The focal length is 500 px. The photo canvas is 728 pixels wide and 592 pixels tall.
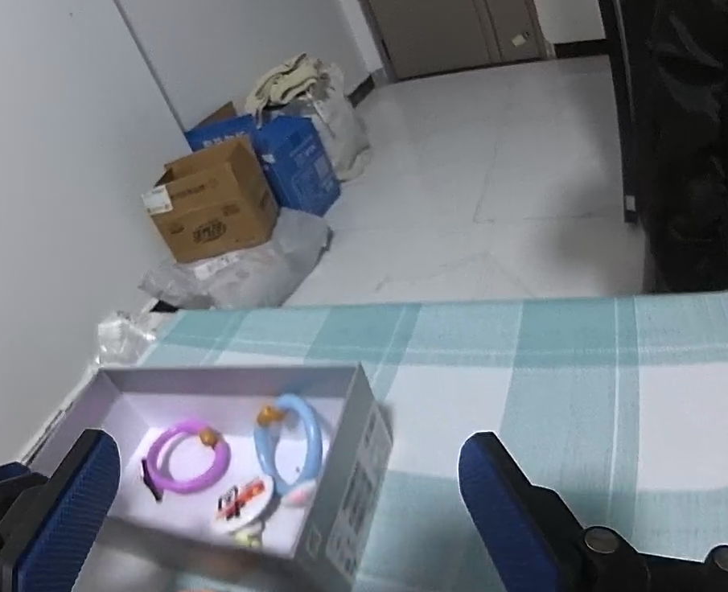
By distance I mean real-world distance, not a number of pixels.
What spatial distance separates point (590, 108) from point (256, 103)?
112.5 centimetres

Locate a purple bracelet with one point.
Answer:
(187, 455)

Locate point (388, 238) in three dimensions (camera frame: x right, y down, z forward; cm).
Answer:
(6.4, -14.4, 124.7)

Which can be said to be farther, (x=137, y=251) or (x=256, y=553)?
(x=137, y=251)

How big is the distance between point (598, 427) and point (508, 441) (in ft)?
0.154

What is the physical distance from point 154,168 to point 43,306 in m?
0.485

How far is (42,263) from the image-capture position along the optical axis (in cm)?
91.4

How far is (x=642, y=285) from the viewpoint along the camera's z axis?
842 mm

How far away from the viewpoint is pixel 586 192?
3.732ft

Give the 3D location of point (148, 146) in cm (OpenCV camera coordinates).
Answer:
(-55.8, -39.9, 117.9)

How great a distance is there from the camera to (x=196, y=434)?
11.65 inches

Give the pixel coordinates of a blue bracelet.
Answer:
[291,443]

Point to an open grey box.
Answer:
(351,507)

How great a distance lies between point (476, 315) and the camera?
0.316 metres

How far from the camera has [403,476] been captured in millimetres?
238

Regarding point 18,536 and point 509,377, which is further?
point 509,377

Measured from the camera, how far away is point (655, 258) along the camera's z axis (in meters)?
0.452

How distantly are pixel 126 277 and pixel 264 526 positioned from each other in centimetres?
105.8

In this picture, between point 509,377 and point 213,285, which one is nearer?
point 509,377

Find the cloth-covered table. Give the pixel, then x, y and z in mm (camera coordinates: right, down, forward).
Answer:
(561, 355), at (113, 33, 265)

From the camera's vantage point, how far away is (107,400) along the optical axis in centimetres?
28.4

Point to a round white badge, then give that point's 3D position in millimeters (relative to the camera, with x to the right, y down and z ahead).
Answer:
[247, 499], at (-57, 105, 234)
